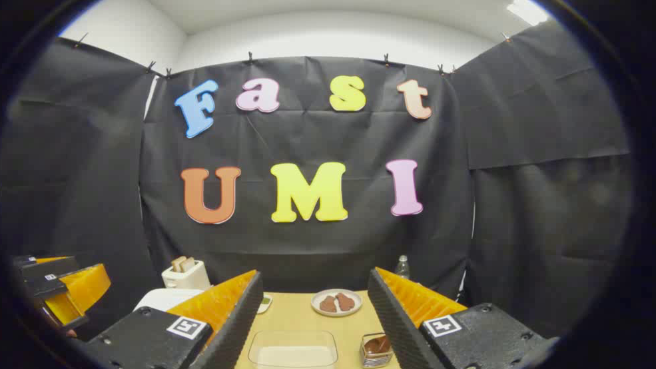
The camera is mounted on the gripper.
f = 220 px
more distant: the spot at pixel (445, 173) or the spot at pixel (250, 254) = spot at pixel (445, 173)
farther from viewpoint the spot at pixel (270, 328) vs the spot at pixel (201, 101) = spot at pixel (201, 101)
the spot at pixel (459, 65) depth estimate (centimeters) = 129
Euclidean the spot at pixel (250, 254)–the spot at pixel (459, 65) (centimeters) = 220
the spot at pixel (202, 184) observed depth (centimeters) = 90
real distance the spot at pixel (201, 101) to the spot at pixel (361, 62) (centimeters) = 101
